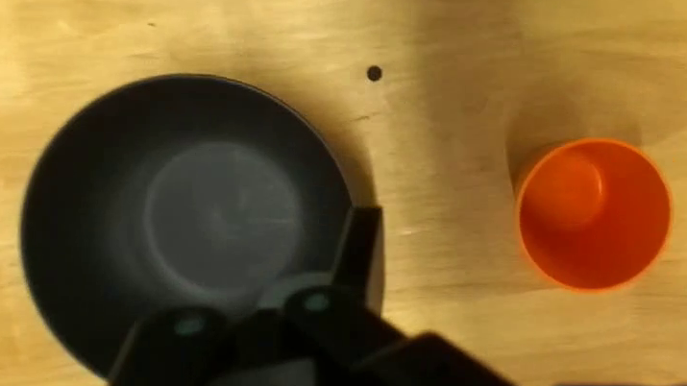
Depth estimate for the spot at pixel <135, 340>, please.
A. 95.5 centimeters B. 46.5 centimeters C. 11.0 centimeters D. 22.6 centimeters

C. 11.0 centimeters

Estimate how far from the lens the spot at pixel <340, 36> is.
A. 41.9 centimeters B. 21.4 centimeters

A. 41.9 centimeters

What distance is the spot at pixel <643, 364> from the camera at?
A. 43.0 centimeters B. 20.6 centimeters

A. 43.0 centimeters

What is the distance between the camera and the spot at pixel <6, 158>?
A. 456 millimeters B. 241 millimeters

A. 456 millimeters

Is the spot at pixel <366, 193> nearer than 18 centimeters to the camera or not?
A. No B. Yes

A. No

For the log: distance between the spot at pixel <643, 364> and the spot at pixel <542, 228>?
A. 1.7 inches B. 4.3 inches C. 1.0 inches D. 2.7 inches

B. 4.3 inches

